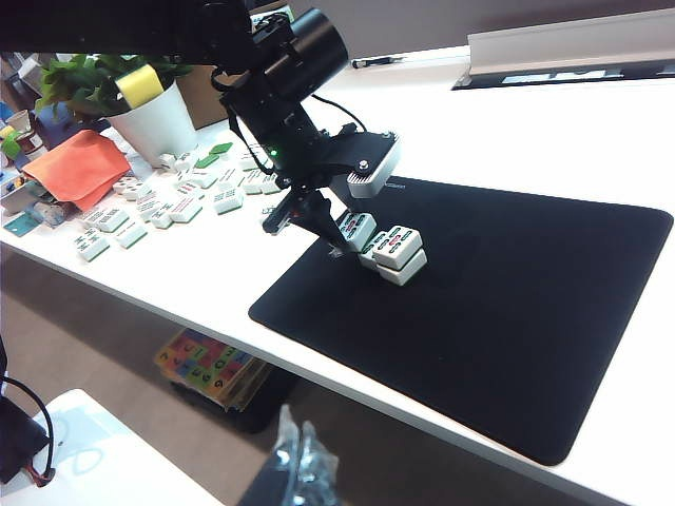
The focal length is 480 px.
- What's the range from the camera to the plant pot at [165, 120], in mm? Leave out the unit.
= 928
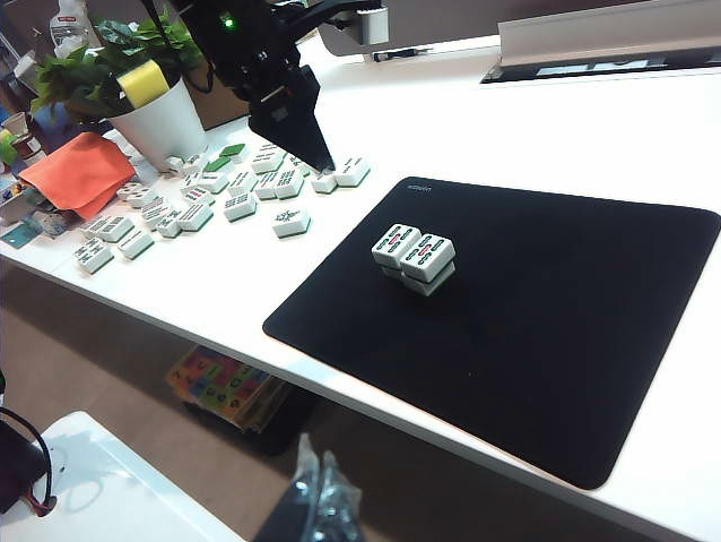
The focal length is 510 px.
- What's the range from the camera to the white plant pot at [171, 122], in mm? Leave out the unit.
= 924
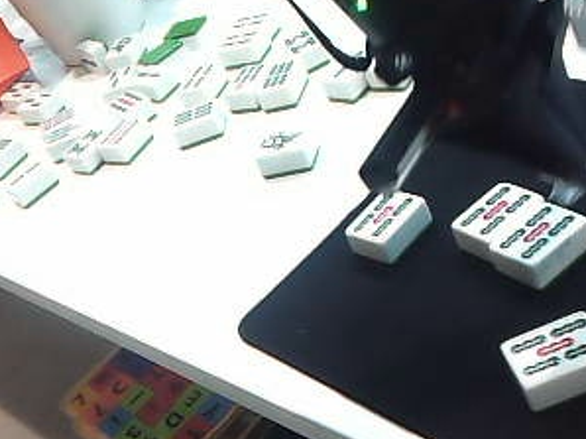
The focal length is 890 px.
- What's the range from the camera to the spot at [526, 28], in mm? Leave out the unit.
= 383
